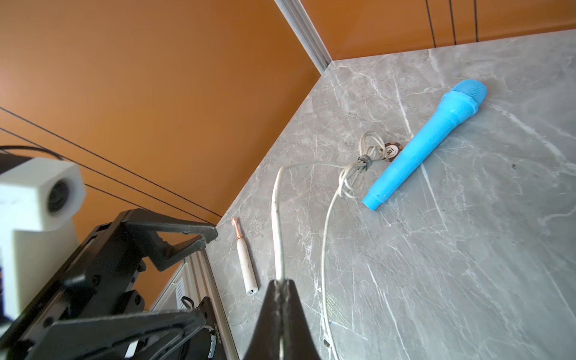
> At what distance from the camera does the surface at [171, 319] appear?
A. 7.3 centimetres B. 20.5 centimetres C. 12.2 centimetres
C. 12.2 centimetres
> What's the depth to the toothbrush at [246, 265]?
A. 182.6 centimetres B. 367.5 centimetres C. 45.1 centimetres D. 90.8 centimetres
C. 45.1 centimetres
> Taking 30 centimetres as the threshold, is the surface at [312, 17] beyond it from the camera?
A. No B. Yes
B. Yes
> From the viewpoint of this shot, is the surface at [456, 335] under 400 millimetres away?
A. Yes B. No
A. Yes
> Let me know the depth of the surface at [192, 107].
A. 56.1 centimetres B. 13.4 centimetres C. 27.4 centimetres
A. 56.1 centimetres
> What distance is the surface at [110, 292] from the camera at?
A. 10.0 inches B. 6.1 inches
B. 6.1 inches
